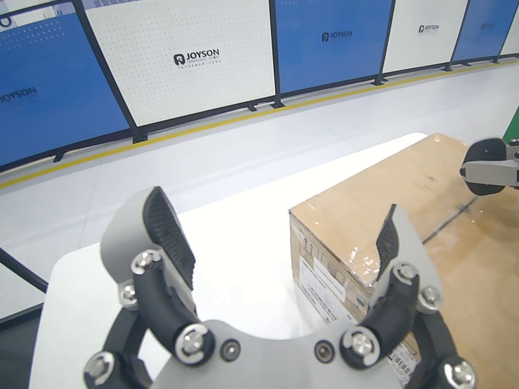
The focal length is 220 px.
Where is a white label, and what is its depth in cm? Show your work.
Position in the image: (321, 271)
Opposite edges: (313, 263), (345, 297)
Size in the image = sqrt((345 - 313)^2 + (297 - 263)^2) = 47 px
True size ≈ 4.8 cm
Depth = focal length * true size / size in the image = 220 * 4.8 / 47 = 22.5 cm
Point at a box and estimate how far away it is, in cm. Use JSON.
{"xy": [497, 251], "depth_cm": 20.0}
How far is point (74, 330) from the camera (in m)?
0.322
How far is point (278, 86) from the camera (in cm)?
244.0
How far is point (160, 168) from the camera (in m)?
1.769
